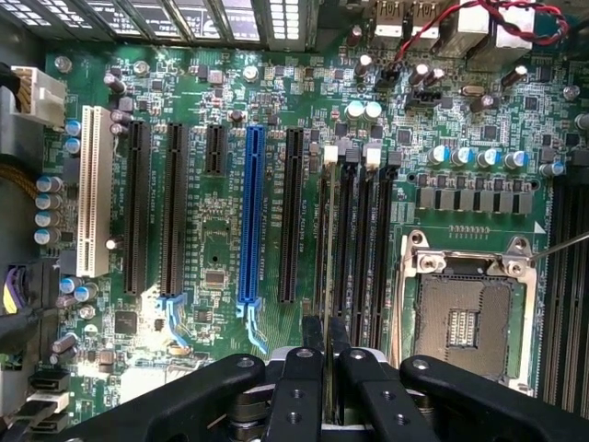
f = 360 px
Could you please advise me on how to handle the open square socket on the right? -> Please avoid touching the delicate contacts inside it, as they can be damaged easily.
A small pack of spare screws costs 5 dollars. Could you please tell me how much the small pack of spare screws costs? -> The small pack of spare screws costs 5 dollars.
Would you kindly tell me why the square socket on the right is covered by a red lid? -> There's no red lid; it's uncovered.
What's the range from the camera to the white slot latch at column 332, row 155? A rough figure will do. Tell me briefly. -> Around 173 mm.
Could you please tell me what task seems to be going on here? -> Assembling or repairing a computer
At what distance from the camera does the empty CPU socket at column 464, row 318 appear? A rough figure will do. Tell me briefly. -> I'd say 193 mm.
